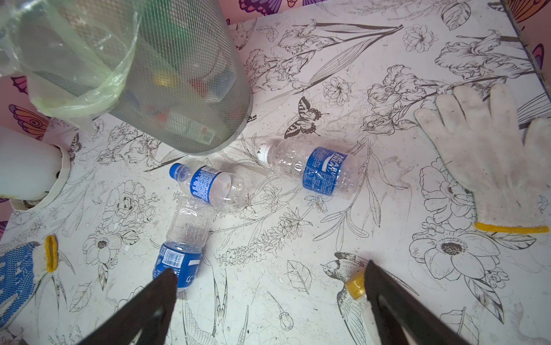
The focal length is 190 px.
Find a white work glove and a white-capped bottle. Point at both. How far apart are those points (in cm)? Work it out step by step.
White work glove: at (496, 175), depth ~ 26.8 cm
White-capped bottle: at (324, 169), depth ~ 27.3 cm
Difference in the image plane ~ 23.7 cm
Depth difference = 27.3 - 26.8 = 0.5 cm
Total distance = sqrt(difference in the image plane**2 + depth difference**2) = sqrt(23.7**2 + 0.5**2) = 23.7 cm
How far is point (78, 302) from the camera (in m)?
0.371
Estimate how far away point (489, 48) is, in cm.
32.9
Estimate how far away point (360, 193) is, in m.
0.309
